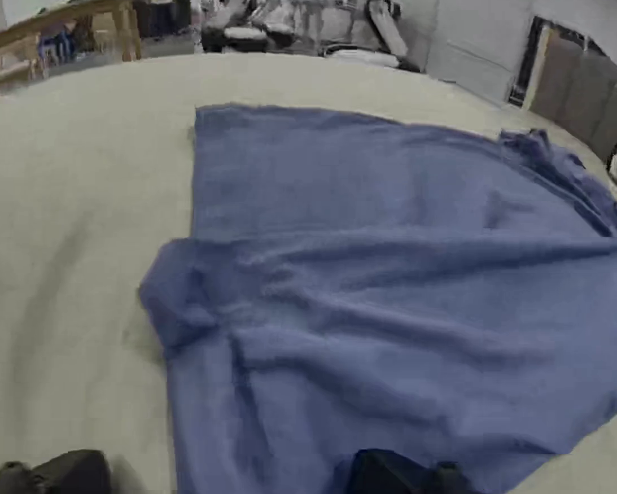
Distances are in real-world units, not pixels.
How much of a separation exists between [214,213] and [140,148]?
0.135 m

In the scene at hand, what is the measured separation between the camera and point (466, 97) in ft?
2.328

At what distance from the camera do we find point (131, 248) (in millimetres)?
152

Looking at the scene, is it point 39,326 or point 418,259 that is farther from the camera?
point 418,259

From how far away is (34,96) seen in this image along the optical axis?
1.760ft

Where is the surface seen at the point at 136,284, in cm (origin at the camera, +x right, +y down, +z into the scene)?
(-7.9, 1.6, 13.4)

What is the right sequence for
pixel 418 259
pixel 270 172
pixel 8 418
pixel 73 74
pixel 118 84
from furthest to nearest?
pixel 73 74 > pixel 118 84 > pixel 270 172 > pixel 418 259 > pixel 8 418

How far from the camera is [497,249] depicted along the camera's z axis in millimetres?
190

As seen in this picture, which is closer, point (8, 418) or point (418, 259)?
point (8, 418)

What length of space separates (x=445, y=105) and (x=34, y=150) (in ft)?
2.087

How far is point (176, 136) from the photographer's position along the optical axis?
10.81 inches

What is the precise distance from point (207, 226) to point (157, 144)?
141mm

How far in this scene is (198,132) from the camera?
0.854 feet

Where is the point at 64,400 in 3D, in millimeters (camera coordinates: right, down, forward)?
(-90, 55, 85)

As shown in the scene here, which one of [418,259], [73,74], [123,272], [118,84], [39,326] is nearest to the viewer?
[39,326]

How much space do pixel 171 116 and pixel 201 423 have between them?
33.5cm

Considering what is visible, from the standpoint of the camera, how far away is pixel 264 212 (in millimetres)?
186

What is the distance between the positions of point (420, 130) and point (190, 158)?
0.784ft

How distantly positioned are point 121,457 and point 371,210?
0.184 metres

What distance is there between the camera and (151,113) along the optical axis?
0.332 m

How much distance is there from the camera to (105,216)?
6.76 inches

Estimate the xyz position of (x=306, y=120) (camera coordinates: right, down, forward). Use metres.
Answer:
(0.002, -0.121, 0.299)

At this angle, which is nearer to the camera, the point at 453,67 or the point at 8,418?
the point at 8,418
